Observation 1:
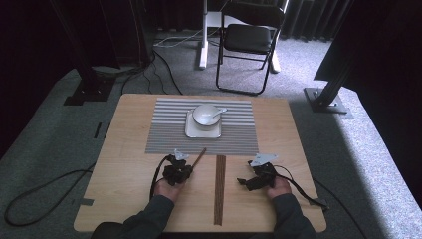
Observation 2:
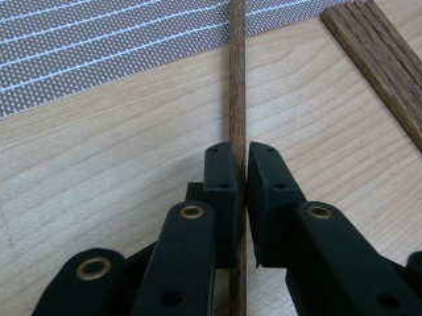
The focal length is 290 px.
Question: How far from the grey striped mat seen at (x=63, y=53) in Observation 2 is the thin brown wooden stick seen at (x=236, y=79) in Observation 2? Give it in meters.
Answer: 0.080 meters

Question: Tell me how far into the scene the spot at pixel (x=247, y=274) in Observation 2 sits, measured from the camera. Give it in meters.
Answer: 0.094 meters

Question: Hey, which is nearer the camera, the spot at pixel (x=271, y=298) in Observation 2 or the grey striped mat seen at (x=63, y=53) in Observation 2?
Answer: the spot at pixel (x=271, y=298) in Observation 2

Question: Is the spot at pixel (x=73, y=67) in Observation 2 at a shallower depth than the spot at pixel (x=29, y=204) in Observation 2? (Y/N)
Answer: N

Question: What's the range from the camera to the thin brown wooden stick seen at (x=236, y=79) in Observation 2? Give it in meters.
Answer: 0.121 meters

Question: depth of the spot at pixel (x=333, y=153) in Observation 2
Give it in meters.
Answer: 0.129 meters

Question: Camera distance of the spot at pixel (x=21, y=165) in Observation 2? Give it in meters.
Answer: 0.109 meters

